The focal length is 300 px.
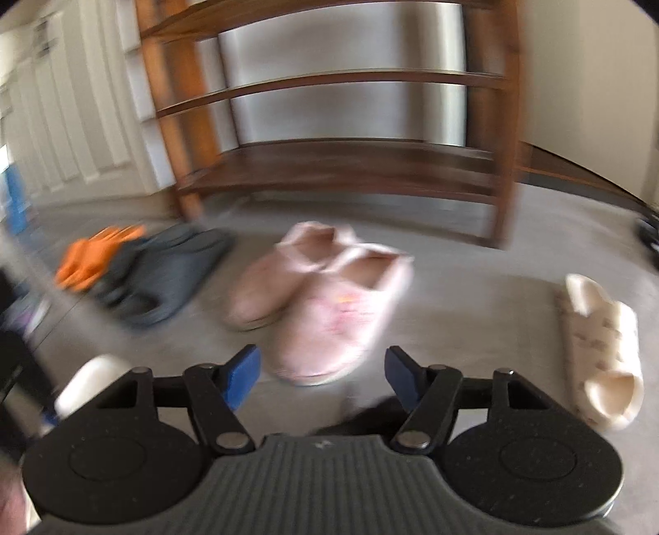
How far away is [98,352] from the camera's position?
0.398m

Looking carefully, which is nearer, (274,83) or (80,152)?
(274,83)

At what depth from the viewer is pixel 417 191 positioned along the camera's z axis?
479 millimetres

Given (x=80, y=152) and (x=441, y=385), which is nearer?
(x=441, y=385)

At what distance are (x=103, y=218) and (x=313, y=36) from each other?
90.8 centimetres

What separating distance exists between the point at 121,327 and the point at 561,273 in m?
0.761

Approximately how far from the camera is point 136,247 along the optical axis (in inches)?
20.05

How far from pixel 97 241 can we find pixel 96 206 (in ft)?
1.663

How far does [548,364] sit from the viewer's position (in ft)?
0.982

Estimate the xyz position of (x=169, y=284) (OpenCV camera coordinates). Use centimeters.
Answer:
(-25.4, 0.7, 45.3)

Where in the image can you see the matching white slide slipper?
(601, 350)

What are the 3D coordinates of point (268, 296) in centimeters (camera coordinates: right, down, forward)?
(-7.7, 2.2, 40.2)

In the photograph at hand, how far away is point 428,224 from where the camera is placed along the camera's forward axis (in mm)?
576

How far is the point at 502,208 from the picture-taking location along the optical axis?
17.34 inches

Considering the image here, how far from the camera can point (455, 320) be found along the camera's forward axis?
38.0 cm

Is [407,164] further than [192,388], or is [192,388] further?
[407,164]

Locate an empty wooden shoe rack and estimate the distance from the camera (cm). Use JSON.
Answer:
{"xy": [342, 165], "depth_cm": 59.3}

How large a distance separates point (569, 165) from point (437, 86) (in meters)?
0.688

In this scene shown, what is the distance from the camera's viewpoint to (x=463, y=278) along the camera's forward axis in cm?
44.2
